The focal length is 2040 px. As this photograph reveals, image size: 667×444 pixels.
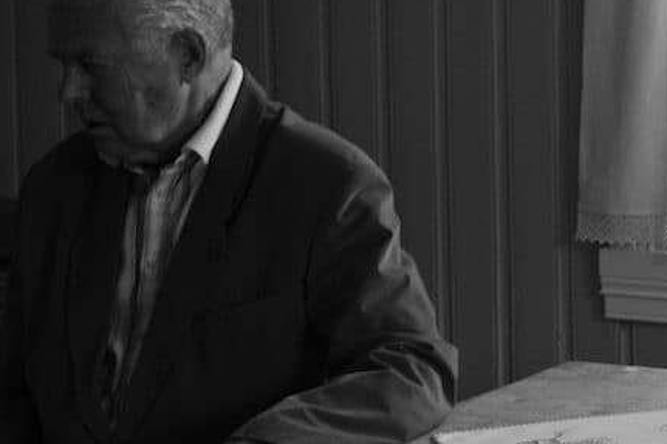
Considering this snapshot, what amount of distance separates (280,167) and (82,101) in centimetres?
27

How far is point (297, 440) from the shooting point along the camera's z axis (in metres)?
2.29

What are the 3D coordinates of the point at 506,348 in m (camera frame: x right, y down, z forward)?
(0.31, 0.23, 3.64)

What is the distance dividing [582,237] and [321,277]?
3.27 feet

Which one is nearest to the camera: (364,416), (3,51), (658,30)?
(364,416)

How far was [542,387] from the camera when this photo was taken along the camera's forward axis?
258 cm

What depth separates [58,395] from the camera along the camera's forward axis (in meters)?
2.72

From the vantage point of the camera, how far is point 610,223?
345 cm

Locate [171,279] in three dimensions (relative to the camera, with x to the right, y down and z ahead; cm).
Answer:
(-21, 7, 264)

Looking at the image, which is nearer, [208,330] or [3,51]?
[208,330]

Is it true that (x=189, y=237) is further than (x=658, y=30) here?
No

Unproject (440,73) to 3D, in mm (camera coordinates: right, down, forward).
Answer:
(191, -266, 3644)

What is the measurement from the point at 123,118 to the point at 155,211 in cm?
14

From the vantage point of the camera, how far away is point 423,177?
12.1ft

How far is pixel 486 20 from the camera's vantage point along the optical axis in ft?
11.8

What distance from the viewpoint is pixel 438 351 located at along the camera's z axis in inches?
98.2

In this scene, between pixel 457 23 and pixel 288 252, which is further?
pixel 457 23

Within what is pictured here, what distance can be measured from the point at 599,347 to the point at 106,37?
127 cm

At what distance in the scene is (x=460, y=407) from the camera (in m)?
2.50

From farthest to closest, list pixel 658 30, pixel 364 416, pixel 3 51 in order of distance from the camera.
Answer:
pixel 3 51
pixel 658 30
pixel 364 416

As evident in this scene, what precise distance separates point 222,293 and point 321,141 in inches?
9.4

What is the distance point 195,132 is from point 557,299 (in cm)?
109

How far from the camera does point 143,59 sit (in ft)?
8.66
